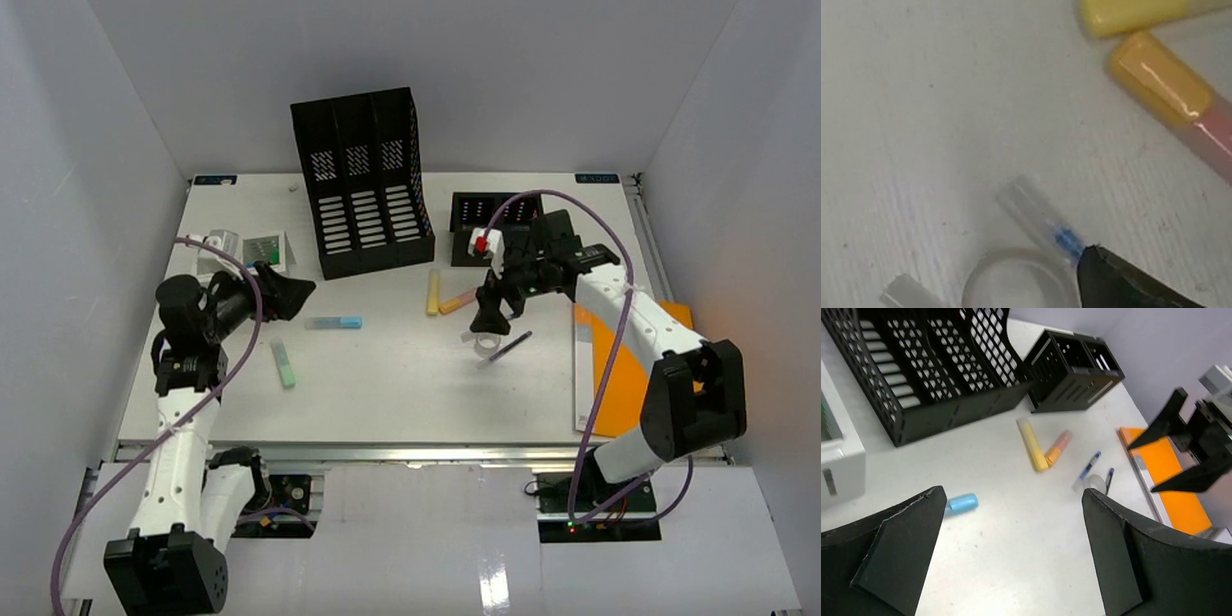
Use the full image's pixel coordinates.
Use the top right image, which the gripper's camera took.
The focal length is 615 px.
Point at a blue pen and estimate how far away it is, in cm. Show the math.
Pixel: (1041, 216)
Endpoints: (1028, 236), (1056, 210)
Size in the image = sqrt((1056 - 1028)**2 + (236 - 210)**2) = 38 px
True size ~ 1.8 cm
Depth = focal length * true size / size in the image = 615 * 1.8 / 38 = 29.1 cm
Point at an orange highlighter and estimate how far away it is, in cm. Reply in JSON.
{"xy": [1229, 135], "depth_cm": 25.2}
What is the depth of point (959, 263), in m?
0.286
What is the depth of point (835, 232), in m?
0.297
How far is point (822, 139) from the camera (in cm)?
30.0
